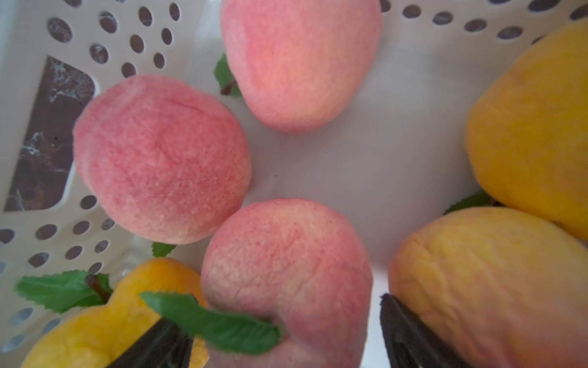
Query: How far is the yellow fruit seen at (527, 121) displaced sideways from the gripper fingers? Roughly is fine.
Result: 0.08 meters right
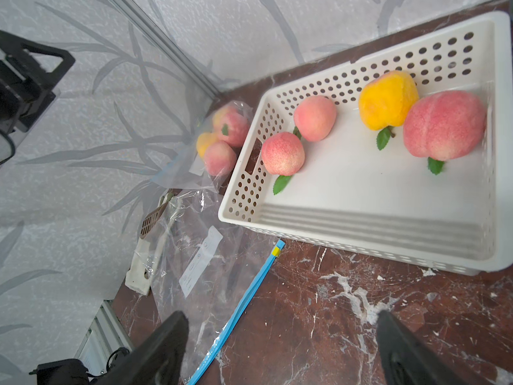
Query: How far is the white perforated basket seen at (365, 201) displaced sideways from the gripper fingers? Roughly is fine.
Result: 0.12 meters right
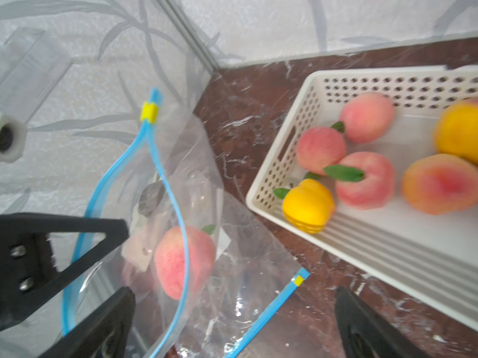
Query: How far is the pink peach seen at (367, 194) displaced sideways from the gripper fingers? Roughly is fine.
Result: 0.17 meters right
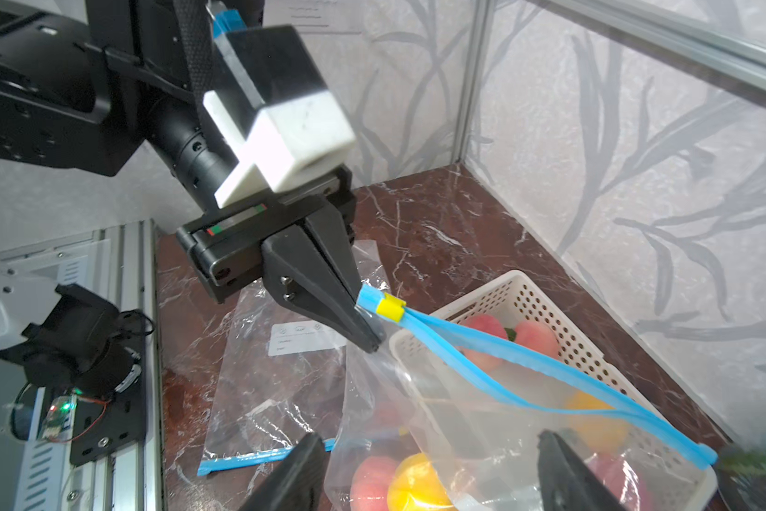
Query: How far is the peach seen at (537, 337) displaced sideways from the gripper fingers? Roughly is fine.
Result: 0.16 meters right
